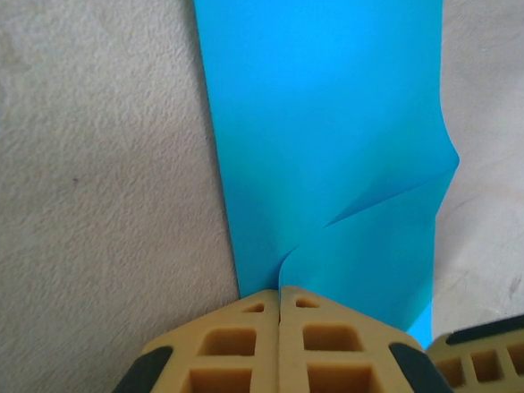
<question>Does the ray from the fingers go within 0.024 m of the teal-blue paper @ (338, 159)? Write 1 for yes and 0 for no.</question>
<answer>0</answer>
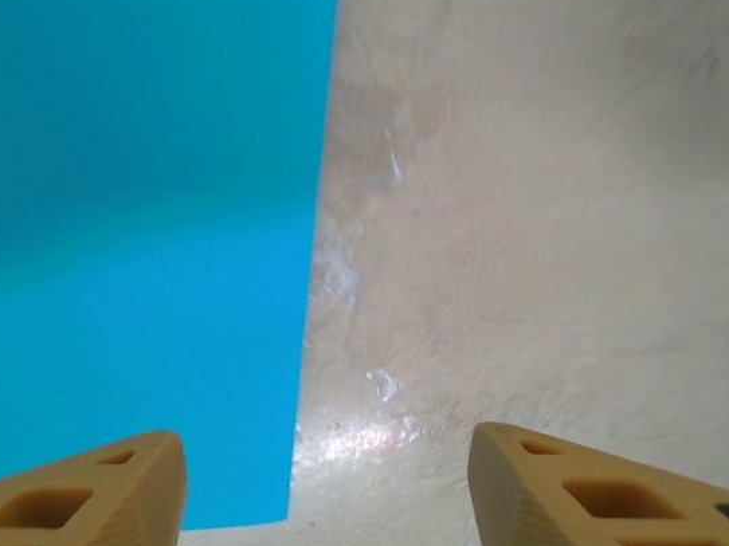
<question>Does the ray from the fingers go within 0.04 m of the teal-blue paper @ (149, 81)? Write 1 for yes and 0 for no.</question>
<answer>0</answer>
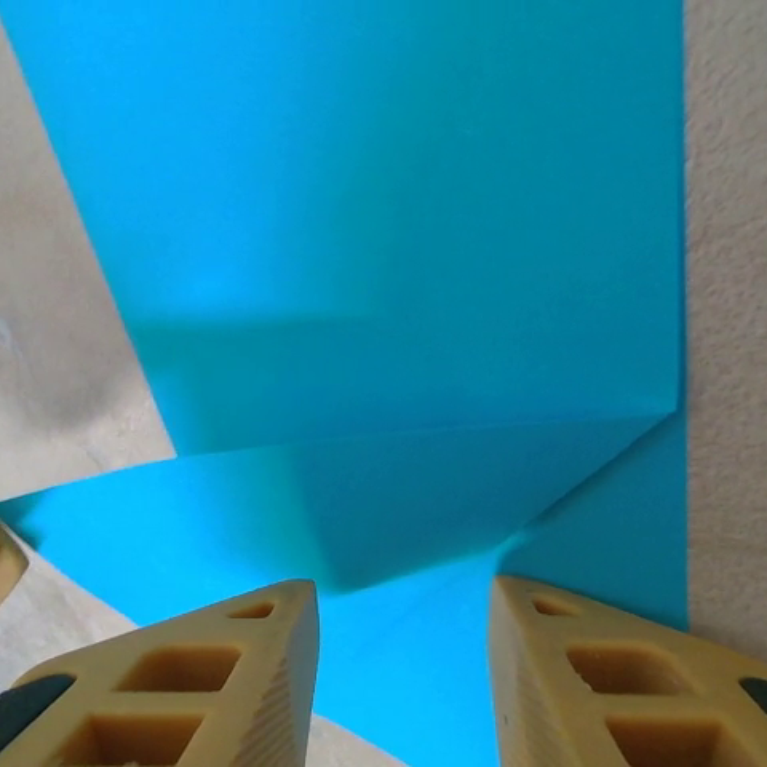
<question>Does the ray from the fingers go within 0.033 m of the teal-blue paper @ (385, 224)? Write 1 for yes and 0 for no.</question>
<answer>0</answer>
